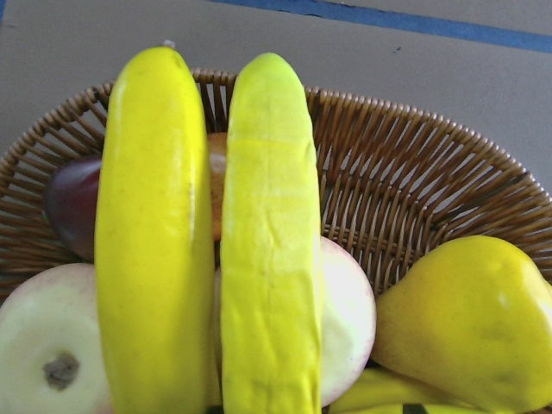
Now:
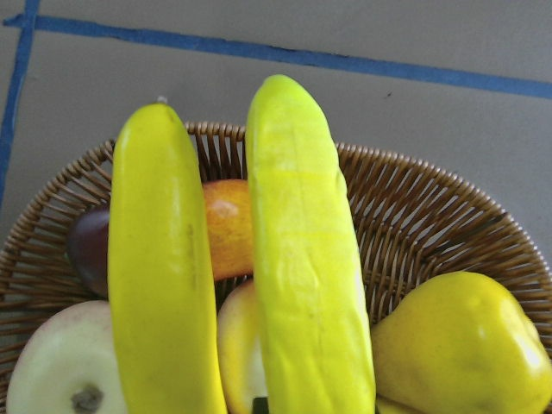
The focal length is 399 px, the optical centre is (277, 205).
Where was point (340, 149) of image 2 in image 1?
[346, 100]
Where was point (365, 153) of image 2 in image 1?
[374, 104]
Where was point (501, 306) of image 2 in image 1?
[523, 272]
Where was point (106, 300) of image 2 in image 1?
[90, 263]
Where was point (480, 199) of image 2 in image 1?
[500, 157]
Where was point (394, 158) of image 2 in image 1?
[406, 111]
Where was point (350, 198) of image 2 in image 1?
[356, 159]
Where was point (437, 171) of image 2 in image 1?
[453, 126]
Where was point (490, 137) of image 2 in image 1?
[506, 97]
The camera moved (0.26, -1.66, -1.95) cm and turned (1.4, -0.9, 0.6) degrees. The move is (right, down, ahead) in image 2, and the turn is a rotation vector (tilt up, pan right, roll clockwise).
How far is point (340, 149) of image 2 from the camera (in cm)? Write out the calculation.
Match in image 1: (346, 100)
Lens distortion: small
With the camera's turn undone = (346, 100) rotated by (-1.4, 0.9, -0.6) degrees = (351, 109)
Shift in y = 109 - 149 = -40 px
Pixels from centre = 109 - 205 = -96 px
Depth = (focal length · move down - pixels from centre · move ahead) / shift = (399 · (-1.66) - (-96) · (-1.95)) / (-40) = (-662.34 - 187.2) / (-40) = -849.54 / (-40) = 21.2 cm
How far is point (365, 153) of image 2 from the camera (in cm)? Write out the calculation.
Match in image 1: (374, 104)
Lens distortion: small
With the camera's turn undone = (374, 104) rotated by (-1.4, 0.9, -0.6) degrees = (379, 113)
Shift in y = 113 - 153 = -40 px
Pixels from centre = 113 - 205 = -92 px
Depth = (focal length · move down - pixels from centre · move ahead) / shift = (399 · (-1.66) - (-92) · (-1.95)) / (-40) = (-662.34 - 179.4) / (-40) = -841.74 / (-40) = 21.0 cm
